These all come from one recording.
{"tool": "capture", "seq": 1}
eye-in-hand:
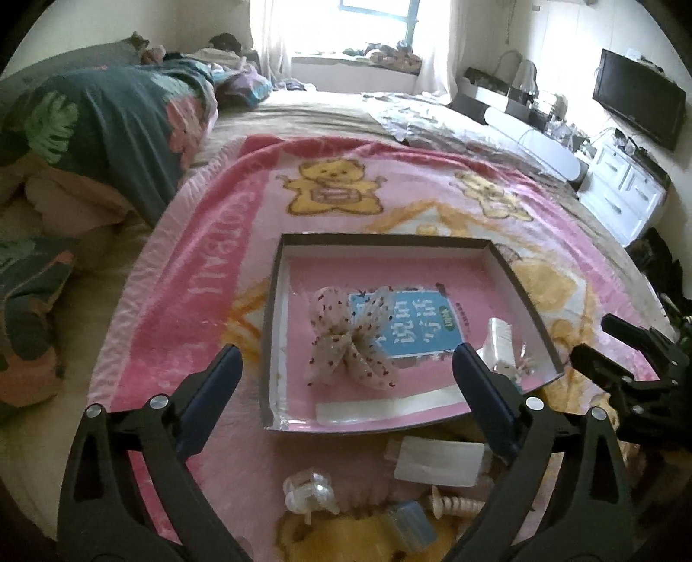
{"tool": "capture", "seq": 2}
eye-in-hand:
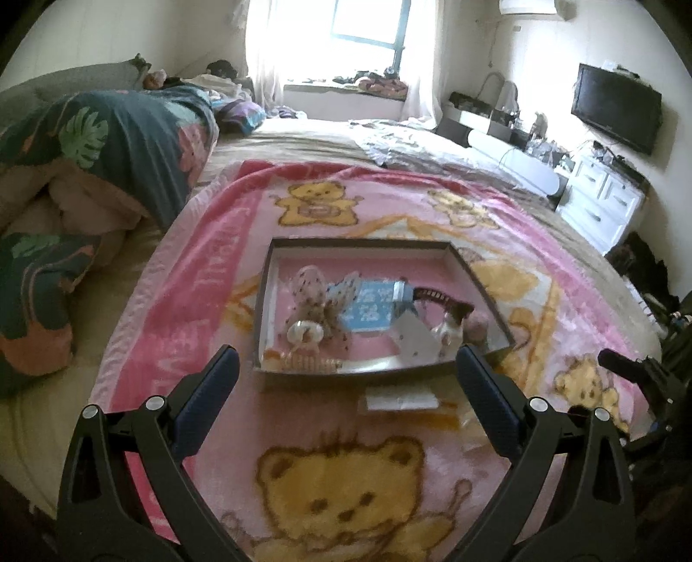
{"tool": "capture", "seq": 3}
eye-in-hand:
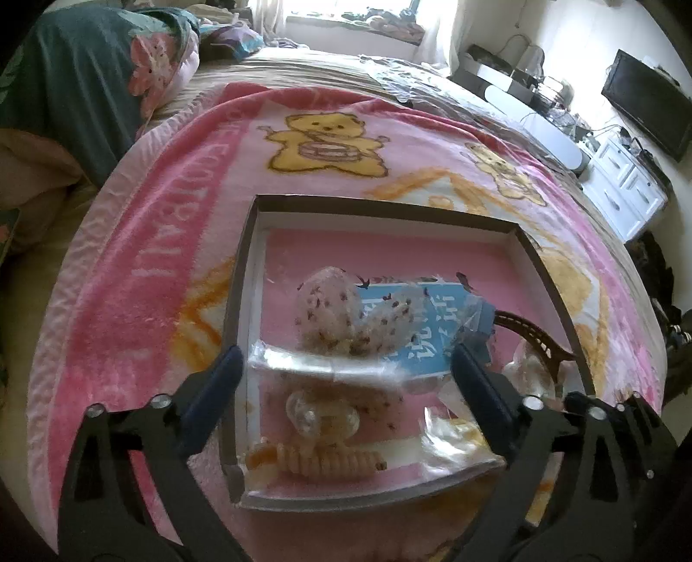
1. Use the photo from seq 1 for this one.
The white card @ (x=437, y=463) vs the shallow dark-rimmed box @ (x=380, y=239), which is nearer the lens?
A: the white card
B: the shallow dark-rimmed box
A
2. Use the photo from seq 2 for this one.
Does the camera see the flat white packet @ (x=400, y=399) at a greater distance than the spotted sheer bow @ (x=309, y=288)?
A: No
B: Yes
A
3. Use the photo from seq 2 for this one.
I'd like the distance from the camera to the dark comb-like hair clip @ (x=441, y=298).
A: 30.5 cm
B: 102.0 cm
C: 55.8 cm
A
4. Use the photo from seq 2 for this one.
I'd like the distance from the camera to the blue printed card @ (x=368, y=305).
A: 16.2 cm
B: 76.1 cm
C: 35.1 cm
C
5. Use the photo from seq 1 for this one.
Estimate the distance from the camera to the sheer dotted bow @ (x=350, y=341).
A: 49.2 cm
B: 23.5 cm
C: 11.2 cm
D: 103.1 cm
B
